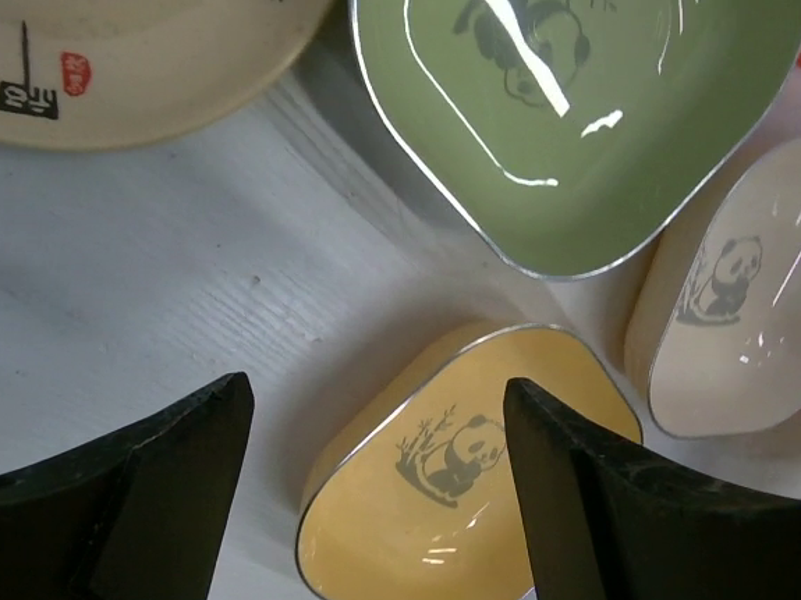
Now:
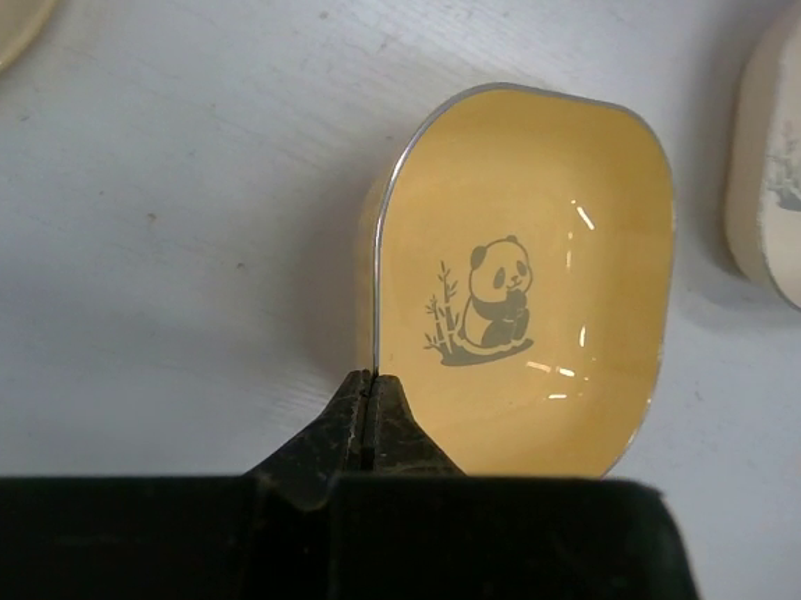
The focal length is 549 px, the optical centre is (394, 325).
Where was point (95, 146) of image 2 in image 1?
[230, 205]
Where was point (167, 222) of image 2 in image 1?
[269, 290]
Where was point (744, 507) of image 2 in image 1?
hidden
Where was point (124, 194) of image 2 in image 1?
[239, 255]
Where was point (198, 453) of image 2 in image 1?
hidden
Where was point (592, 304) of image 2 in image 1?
hidden
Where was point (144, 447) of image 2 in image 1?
hidden
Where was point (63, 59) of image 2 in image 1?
[233, 115]
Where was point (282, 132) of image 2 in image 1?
[400, 239]
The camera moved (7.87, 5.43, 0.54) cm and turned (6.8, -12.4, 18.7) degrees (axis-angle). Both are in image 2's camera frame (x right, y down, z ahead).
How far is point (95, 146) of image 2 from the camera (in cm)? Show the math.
Same point in image 1: (230, 205)
Lens distortion: small
With the camera's turn undone = (230, 205) rotated by (-6.8, 12.4, -18.7) degrees = (335, 311)
Parallax in x = 335 - 95 = 240 px
Pixels from centre = 335 - 394 = -59 px
Depth = (focal length × move right - pixels from centre × move ahead) / parallax = (549 × 7.87 - (-59) × 0.54) / 240 = (4320.63 - (-31.86)) / 240 = 4352.49 / 240 = 18.1 cm
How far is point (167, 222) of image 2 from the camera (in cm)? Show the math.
Same point in image 1: (269, 290)
Lens distortion: small
With the camera's turn undone = (269, 290) rotated by (-6.8, 12.4, -18.7) degrees = (394, 376)
Parallax in x = 394 - 167 = 227 px
Pixels from centre = 394 - 394 = 0 px
Depth = (focal length × move right - pixels from centre × move ahead) / parallax = (549 × 7.87 - 0 × 0.54) / 227 = (4320.63 - 0) / 227 = 4320.63 / 227 = 19.0 cm
